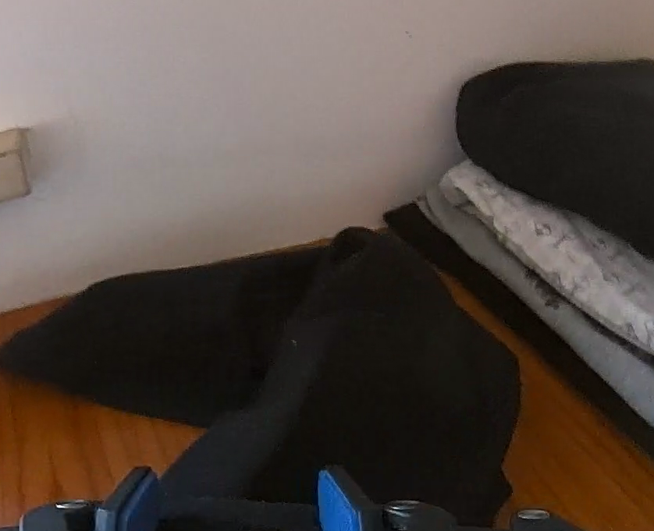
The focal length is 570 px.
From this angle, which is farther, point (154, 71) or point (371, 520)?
point (154, 71)

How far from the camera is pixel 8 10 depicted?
267 mm

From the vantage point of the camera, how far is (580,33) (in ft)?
1.510

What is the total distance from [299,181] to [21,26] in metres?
0.213

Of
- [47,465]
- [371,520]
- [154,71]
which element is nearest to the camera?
[371,520]

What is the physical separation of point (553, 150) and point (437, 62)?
0.445 ft

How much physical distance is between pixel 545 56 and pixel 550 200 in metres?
0.198

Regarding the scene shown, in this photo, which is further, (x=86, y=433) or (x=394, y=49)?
(x=394, y=49)

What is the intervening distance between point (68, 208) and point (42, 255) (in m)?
0.037

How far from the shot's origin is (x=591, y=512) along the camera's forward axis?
21.7 centimetres

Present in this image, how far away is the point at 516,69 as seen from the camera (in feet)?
1.199

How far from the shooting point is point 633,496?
0.223 metres

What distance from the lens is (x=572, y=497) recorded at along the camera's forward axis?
0.737ft

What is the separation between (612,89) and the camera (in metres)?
0.325

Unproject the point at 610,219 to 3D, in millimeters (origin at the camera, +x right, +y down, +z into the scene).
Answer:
(153, -28, 287)

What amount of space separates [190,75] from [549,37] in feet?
1.000

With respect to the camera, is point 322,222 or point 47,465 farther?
point 322,222

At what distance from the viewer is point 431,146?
444 mm

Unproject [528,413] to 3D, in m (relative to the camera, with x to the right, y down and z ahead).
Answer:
(0.101, 0.069, 0.269)

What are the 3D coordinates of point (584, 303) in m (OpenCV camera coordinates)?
(0.132, 0.016, 0.279)

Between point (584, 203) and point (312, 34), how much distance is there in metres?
0.198

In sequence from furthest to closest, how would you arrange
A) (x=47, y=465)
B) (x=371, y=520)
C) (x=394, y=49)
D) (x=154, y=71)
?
(x=394, y=49) → (x=154, y=71) → (x=47, y=465) → (x=371, y=520)

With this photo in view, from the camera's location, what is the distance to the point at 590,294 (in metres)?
0.276
